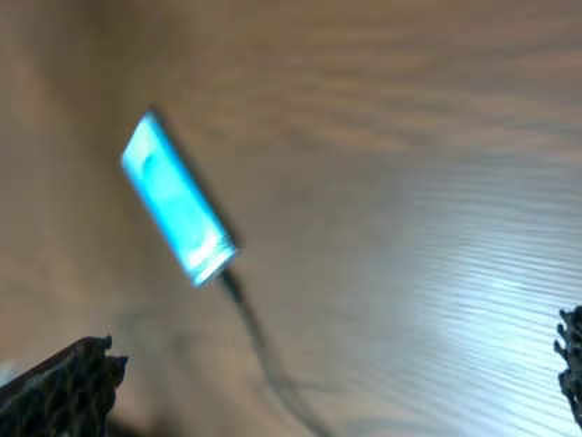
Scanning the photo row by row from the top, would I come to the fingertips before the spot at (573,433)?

Yes.

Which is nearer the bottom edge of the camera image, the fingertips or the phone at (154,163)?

The fingertips.

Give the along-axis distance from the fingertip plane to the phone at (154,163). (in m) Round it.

Around 0.29 m.

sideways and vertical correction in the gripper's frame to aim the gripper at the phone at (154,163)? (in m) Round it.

0.15 m left, 0.07 m down.

